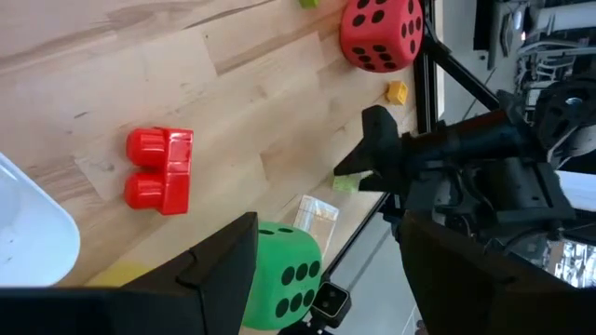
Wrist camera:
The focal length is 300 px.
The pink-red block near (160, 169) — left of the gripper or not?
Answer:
Yes.
